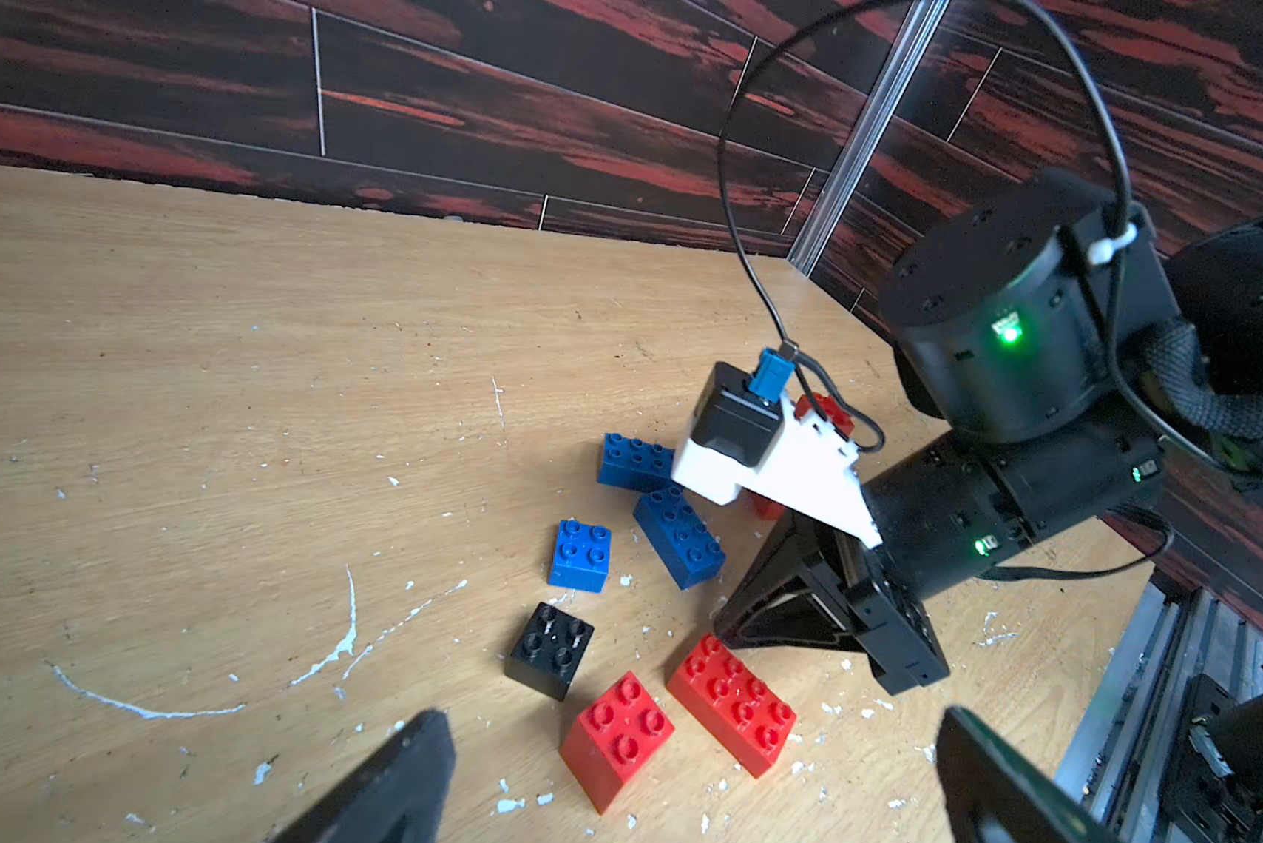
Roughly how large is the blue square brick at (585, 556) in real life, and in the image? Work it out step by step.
Physical size ≈ 3.2 cm
Edges: (554, 551), (610, 561)
Size in pixels = sqrt((610 - 554)^2 + (561 - 551)^2) = 57 px
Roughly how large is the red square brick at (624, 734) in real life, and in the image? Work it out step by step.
Physical size ≈ 4.7 cm
Edges: (576, 776), (658, 706)
Size in pixels = sqrt((658 - 576)^2 + (776 - 706)^2) = 108 px
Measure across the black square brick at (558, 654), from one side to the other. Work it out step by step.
Physical size ≈ 3.2 cm
Edges: (520, 636), (579, 665)
Size in pixels = sqrt((579 - 520)^2 + (665 - 636)^2) = 66 px
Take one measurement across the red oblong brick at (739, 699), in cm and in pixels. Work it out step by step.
Physical size ≈ 3.6 cm
Edges: (708, 731), (759, 679)
Size in pixels = sqrt((759 - 708)^2 + (731 - 679)^2) = 73 px
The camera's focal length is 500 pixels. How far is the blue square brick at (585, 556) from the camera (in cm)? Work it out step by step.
Depth = focal length * physical size / size in pixels = 500 * 3.2 / 57 = 28.1 cm
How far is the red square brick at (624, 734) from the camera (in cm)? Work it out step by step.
Depth = focal length * physical size / size in pixels = 500 * 4.7 / 108 = 21.8 cm
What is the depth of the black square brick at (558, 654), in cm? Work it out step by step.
Depth = focal length * physical size / size in pixels = 500 * 3.2 / 66 = 24.2 cm
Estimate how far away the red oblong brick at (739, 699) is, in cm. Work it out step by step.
Depth = focal length * physical size / size in pixels = 500 * 3.6 / 73 = 24.7 cm
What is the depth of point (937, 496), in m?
0.206
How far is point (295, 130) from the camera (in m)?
0.441
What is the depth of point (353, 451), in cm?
30.0
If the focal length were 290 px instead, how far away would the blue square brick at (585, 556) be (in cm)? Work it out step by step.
Depth = focal length * physical size / size in pixels = 290 * 3.2 / 57 = 16.3 cm
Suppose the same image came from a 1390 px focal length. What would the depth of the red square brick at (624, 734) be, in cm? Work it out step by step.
Depth = focal length * physical size / size in pixels = 1390 * 4.7 / 108 = 60.5 cm
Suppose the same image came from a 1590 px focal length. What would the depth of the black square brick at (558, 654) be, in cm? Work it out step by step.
Depth = focal length * physical size / size in pixels = 1590 * 3.2 / 66 = 77.1 cm
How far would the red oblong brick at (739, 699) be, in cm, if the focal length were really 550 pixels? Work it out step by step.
Depth = focal length * physical size / size in pixels = 550 * 3.6 / 73 = 27.1 cm
